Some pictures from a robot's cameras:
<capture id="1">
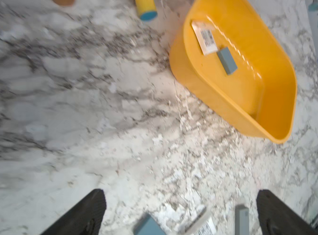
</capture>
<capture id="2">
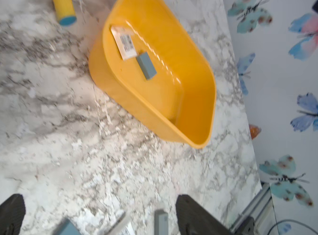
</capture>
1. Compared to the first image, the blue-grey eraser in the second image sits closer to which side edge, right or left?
left
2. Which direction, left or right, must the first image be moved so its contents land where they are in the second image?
left
